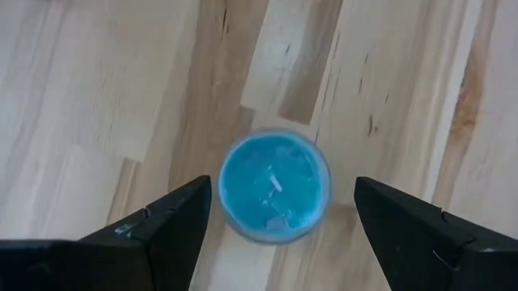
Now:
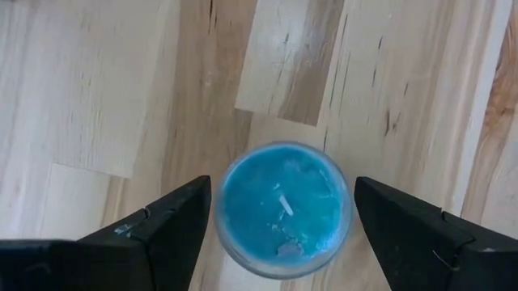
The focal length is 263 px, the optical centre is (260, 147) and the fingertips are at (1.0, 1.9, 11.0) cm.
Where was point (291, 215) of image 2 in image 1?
[280, 193]
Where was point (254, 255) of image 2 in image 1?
[247, 225]
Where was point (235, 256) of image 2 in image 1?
[231, 223]
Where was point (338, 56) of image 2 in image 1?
[331, 67]
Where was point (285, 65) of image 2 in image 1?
[285, 72]
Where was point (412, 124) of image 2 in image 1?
[391, 129]
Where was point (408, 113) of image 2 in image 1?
[388, 119]
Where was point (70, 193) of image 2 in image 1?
[86, 173]
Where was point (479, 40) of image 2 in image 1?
[447, 61]
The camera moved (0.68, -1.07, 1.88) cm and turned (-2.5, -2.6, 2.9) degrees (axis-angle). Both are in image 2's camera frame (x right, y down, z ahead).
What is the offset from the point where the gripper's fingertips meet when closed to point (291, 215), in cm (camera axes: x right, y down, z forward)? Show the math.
In image 1: (280, 193)
Lens distortion: small
With the camera's turn undone = (280, 193) rotated by (2.5, 2.6, -2.9) degrees = (294, 180)
Disparity in y = 180 - 215 = -35 px
Pixels from centre = 180 - 147 = 33 px
Depth = (focal length · move down - pixels from centre · move ahead) / disparity = (263 · (-1.07) - 33 · 1.88) / (-35) = (-281.41 - 62.04) / (-35) = -343.45 / (-35) = 9.8 cm
Right of the camera = (x - centre x) · depth / focal length = (291 - 260) · 9.8 / 263 = 1.2 cm
Down from the camera = (y - centre y) · depth / focal length = (215 - 147) · 9.8 / 263 = 2.5 cm
Offset = (right, down, depth) - fingertips = (1.2, 2.5, 9.8) - (1.0, 1.9, 11.0) = (0.2, 0.6, -1.2) cm
Between the fingers? yes
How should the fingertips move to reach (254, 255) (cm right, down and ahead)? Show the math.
In image 1: (247, 225)
Lens distortion: small
With the camera's turn undone = (247, 225) rotated by (2.5, 2.6, -2.9) degrees = (263, 213)
Disparity in y = 213 - 255 = -42 px
Pixels from centre = 213 - 147 = 66 px
Depth = (focal length · move down - pixels from centre · move ahead) / disparity = (263 · (-1.07) - 66 · 1.88) / (-42) = (-281.41 - 124.08) / (-42) = -405.49 / (-42) = 9.7 cm
Right of the camera = (x - centre x) · depth / focal length = (254 - 260) · 9.7 / 263 = -0.2 cm
Down from the camera = (y - centre y) · depth / focal length = (255 - 147) · 9.7 / 263 = 4.0 cm
Offset = (right, down, depth) - fingertips = (-0.2, 4.0, 9.7) - (1.0, 1.9, 11.0) = (-1.2, 2.1, -1.3) cm
Between the fingers? maybe
